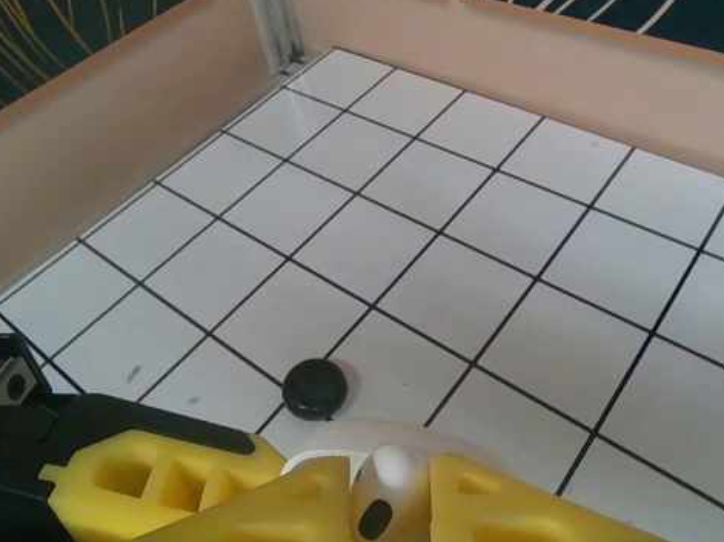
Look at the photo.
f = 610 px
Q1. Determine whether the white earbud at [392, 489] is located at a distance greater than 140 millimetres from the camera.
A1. no

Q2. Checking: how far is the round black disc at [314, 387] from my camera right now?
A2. ~453 millimetres

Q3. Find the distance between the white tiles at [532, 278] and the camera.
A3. ~512 millimetres

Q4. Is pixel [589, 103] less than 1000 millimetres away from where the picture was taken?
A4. yes

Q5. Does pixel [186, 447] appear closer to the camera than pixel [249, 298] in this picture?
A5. yes

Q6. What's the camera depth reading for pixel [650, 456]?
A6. ~403 millimetres

